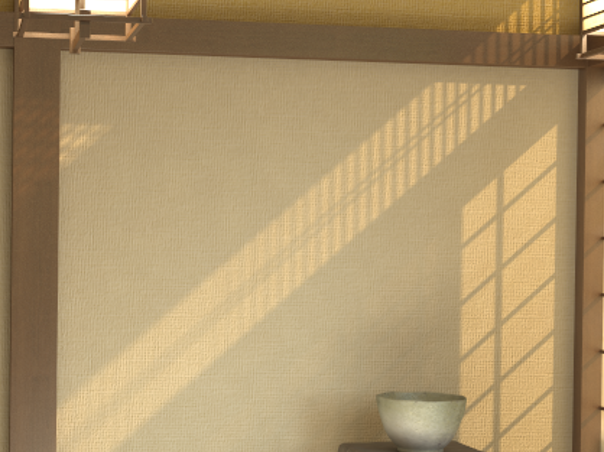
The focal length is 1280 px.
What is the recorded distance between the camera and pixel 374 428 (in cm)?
562

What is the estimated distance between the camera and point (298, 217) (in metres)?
5.54

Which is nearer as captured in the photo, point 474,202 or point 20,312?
point 20,312

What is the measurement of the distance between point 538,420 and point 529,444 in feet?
0.36

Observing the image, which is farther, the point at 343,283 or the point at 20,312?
the point at 343,283

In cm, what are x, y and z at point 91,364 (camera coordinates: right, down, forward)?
(-88, 58, 529)

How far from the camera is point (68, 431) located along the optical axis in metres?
5.26

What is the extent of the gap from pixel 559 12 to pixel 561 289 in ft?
4.04

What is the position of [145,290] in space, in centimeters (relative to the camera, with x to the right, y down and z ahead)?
(-66, 27, 536)

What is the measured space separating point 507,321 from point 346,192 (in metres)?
0.93

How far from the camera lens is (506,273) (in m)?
5.79

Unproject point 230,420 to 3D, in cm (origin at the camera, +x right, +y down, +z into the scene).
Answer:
(-31, 83, 545)

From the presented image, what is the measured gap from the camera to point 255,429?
5478 mm

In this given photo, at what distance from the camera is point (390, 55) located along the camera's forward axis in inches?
220

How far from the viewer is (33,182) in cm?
517

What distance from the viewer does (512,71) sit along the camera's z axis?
5.81m

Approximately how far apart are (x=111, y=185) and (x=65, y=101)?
1.31 feet

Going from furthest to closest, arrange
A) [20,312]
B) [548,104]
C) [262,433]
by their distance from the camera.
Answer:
[548,104] → [262,433] → [20,312]

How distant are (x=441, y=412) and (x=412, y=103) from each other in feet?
4.60

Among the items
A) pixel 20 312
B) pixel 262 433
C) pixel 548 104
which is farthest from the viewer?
pixel 548 104

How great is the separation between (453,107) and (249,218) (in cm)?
104

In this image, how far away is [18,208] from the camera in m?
5.15
